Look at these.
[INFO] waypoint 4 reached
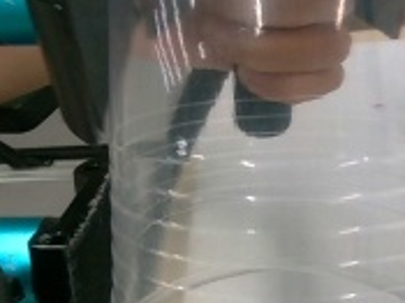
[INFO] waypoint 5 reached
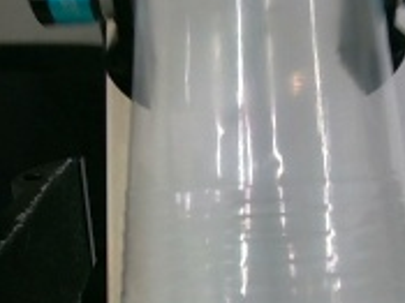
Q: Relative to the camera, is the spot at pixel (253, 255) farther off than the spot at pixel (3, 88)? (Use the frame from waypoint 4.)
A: No.
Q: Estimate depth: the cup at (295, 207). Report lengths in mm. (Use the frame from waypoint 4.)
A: Close to 83 mm.
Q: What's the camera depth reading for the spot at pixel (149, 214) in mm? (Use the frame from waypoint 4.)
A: Maybe 88 mm.
